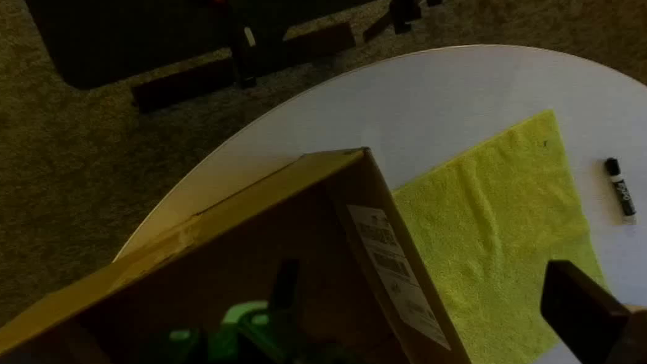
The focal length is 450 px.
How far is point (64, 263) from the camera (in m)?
1.253
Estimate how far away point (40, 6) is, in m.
0.444
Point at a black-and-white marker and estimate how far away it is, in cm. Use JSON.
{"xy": [621, 188], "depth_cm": 73.8}
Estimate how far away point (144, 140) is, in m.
1.270
